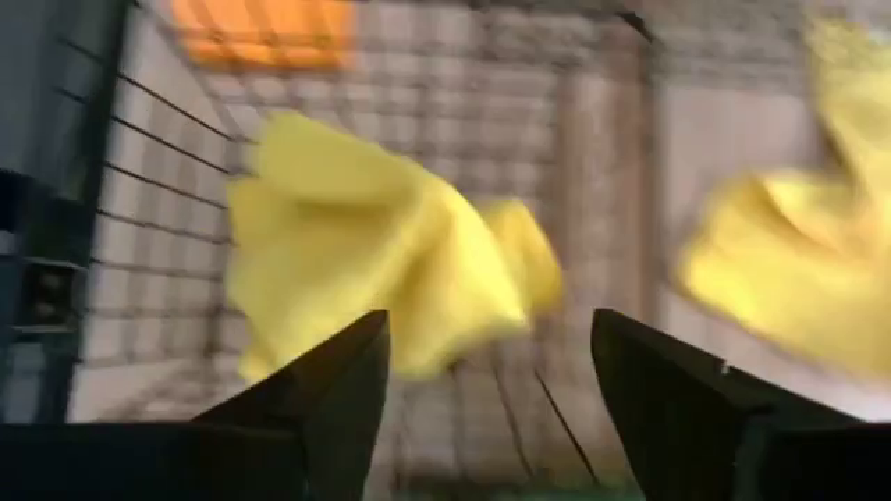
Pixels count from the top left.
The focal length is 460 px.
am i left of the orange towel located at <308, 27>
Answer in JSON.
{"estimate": false}

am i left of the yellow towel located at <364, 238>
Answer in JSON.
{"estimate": false}

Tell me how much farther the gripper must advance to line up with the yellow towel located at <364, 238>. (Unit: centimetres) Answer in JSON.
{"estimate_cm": 10.8}

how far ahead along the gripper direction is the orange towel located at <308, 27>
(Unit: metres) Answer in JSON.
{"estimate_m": 0.276}

